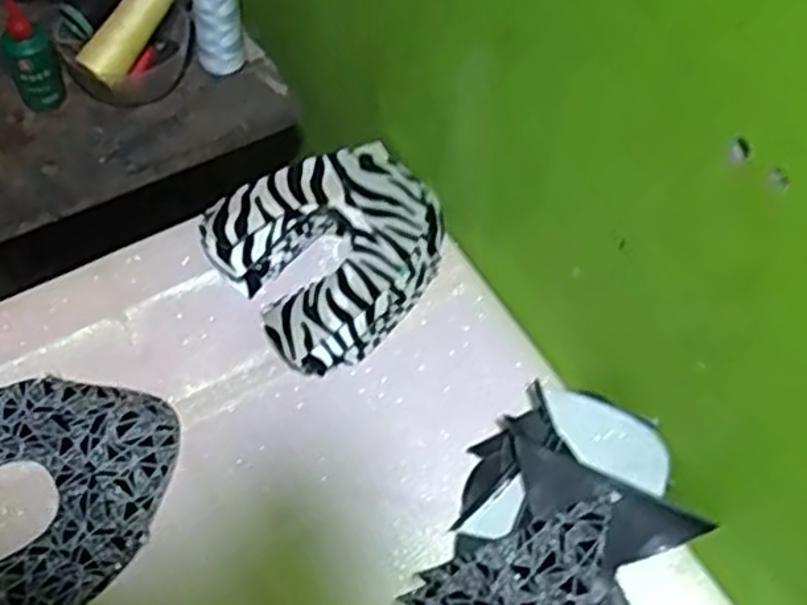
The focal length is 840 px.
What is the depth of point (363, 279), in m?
0.650
